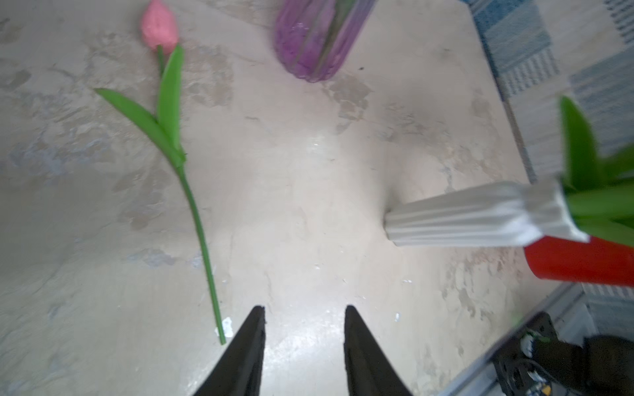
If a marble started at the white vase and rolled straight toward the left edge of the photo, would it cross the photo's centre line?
yes
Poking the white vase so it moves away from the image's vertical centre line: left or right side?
left
